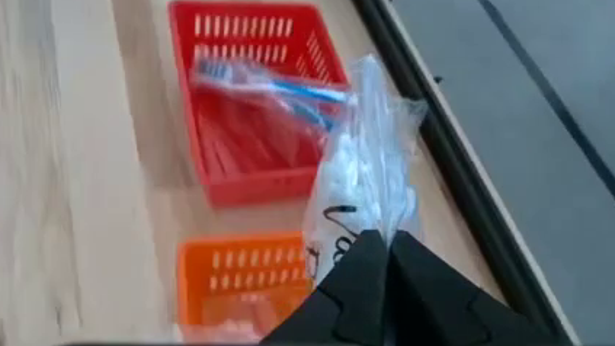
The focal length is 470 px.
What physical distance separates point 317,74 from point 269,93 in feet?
0.173

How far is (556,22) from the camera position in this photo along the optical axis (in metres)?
2.171

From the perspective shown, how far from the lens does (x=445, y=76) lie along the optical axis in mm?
1750

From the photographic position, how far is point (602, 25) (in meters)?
2.268

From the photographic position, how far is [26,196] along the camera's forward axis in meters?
0.296

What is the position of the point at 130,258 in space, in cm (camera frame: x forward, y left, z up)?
(29.1, 10.6, -5.1)

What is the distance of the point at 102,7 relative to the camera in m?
0.392

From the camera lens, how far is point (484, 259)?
0.352 m

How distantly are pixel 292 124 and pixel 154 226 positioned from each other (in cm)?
11.6

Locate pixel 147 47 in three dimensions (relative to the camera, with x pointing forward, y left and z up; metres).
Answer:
(0.382, 0.126, 0.100)

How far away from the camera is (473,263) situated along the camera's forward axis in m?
0.347

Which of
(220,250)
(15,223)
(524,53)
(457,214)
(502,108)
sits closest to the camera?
(220,250)

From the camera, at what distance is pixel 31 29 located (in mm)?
364

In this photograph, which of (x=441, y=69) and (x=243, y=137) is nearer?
(x=243, y=137)

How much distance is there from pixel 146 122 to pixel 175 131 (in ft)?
0.069

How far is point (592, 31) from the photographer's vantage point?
2.218 m

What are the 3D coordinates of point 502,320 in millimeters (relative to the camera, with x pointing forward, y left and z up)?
(63, -27, -20)

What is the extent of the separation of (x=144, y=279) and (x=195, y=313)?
0.054 m

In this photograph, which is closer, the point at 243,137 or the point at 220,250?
the point at 220,250

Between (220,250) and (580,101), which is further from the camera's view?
(580,101)

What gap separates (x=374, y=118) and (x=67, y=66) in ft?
1.004

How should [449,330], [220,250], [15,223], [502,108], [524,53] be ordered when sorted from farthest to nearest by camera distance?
[524,53] → [502,108] → [15,223] → [220,250] → [449,330]
